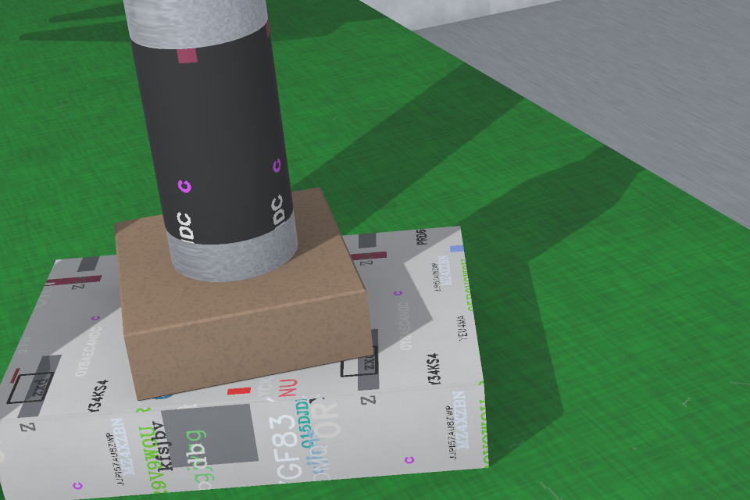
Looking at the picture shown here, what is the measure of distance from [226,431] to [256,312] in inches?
1.69

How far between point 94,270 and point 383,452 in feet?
0.516

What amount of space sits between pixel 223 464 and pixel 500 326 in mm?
140

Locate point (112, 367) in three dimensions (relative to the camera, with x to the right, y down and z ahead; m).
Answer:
(-0.094, 0.042, 0.459)

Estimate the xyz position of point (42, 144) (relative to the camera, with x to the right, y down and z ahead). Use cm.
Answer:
(-19.5, -6.2, 75.1)

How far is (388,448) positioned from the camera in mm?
442

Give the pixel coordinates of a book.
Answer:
(255, 422)

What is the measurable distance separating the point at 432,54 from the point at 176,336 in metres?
0.443

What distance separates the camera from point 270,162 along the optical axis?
0.440 meters

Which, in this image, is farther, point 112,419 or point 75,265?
point 75,265

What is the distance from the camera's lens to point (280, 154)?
0.446m

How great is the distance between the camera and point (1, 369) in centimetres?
53.3

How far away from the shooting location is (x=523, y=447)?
45.4 centimetres

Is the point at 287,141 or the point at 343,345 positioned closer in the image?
the point at 343,345

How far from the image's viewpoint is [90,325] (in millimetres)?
487

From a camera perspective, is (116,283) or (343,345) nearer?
(343,345)

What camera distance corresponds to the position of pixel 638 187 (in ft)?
2.067

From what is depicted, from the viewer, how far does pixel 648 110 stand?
8.934ft
